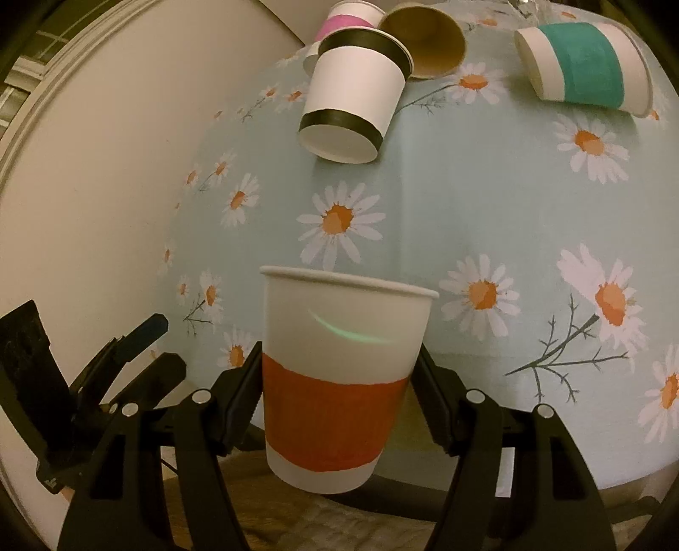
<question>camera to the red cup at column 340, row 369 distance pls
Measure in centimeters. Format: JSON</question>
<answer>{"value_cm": 7.5}</answer>
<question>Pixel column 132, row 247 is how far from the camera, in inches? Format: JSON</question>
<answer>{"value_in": 19.9}</answer>
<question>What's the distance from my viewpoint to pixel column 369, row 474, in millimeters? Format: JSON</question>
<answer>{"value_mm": 91}</answer>
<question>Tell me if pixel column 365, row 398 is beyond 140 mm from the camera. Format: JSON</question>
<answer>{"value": false}</answer>
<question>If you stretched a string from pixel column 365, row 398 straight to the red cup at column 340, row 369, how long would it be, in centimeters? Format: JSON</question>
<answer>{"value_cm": 1.4}</answer>
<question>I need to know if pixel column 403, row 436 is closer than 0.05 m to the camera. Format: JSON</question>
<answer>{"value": false}</answer>
